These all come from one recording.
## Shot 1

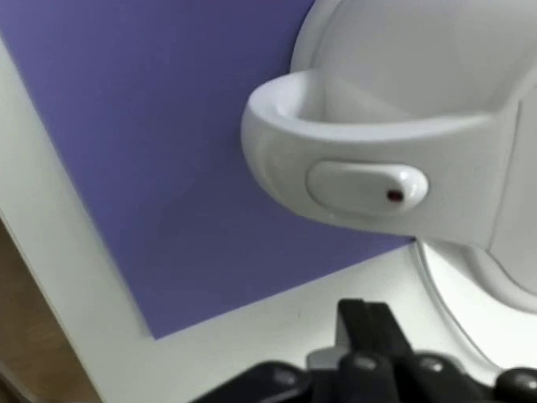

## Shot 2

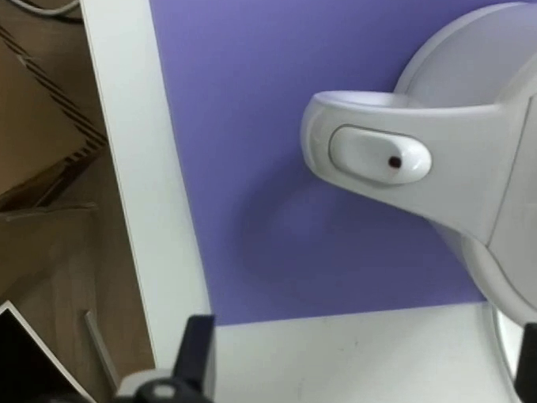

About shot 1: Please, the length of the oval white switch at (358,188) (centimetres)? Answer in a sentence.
At full length, the oval white switch at (358,188) measures close to 3.9 cm.
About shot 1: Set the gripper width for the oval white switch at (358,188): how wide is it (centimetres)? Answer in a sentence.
A grasp on the oval white switch at (358,188) requires a jaw opening of about 1.8 cm.
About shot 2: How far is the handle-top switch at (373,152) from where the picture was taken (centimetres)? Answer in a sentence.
The picture puts the handle-top switch at (373,152) at a depth of 20.3 cm.
